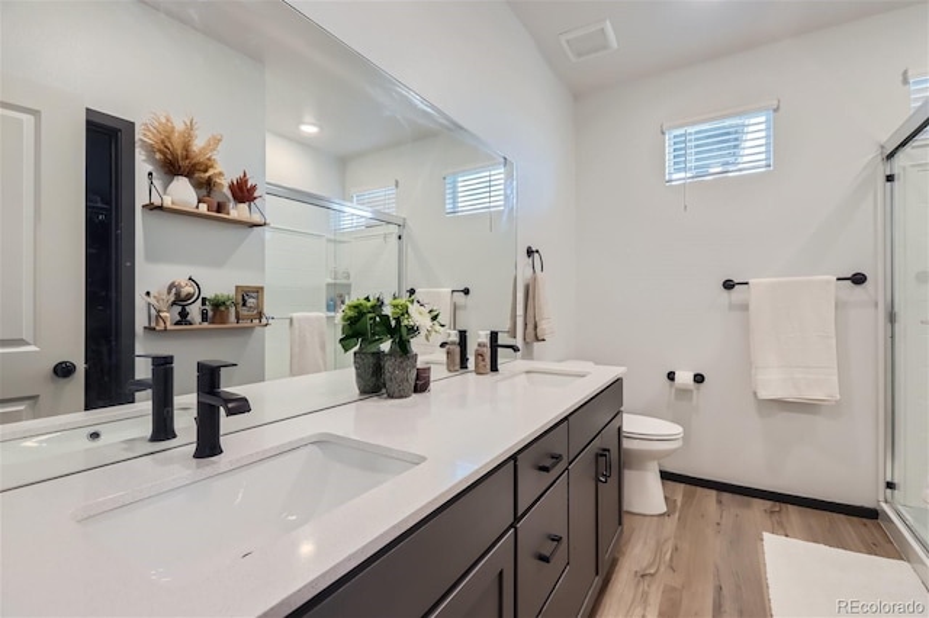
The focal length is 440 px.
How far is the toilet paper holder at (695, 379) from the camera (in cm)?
268.6
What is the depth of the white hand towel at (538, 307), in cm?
239.8
